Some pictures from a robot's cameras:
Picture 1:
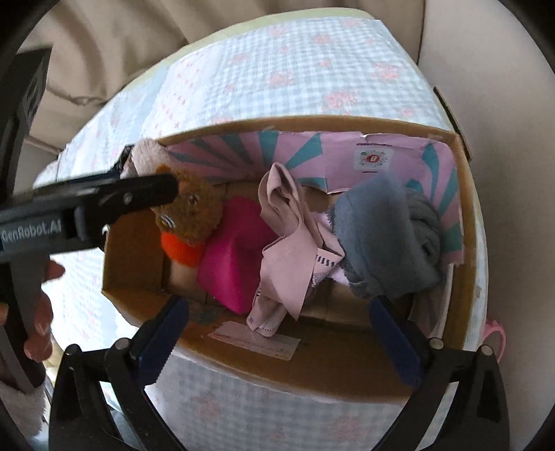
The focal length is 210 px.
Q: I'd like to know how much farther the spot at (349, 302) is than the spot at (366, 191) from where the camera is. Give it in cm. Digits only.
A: 4.5
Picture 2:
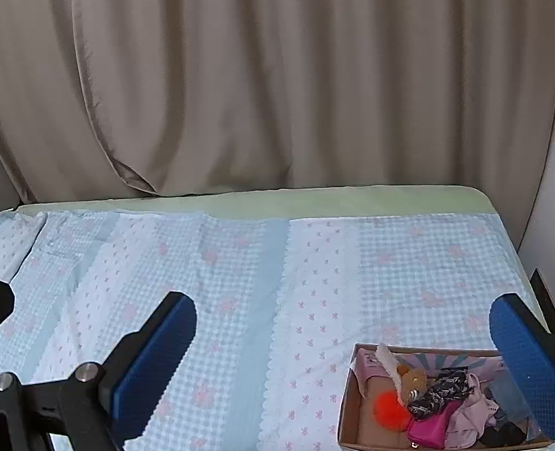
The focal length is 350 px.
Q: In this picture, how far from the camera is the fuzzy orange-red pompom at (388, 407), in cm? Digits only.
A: 41.4
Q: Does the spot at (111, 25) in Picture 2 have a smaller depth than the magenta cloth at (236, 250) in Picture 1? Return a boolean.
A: false
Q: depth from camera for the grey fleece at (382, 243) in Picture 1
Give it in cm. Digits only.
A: 10.8
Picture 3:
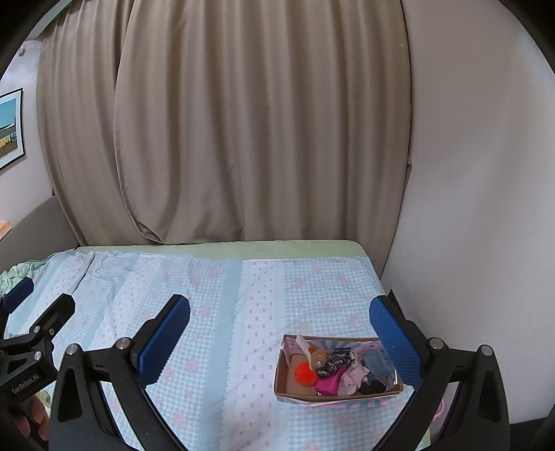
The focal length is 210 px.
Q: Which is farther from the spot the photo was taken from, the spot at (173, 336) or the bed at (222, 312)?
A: bed at (222, 312)
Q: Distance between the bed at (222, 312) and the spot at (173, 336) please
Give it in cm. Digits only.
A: 56.9
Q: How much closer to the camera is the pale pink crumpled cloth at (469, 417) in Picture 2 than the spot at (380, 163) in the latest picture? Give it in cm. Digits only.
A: 36.0
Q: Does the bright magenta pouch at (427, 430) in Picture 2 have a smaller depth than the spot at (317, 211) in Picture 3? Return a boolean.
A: true
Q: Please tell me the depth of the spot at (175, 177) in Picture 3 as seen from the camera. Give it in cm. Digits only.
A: 79.1
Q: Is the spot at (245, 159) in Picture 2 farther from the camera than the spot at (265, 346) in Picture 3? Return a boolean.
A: true
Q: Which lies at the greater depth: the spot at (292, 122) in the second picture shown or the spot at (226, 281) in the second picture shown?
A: spot at (292, 122) in the second picture shown
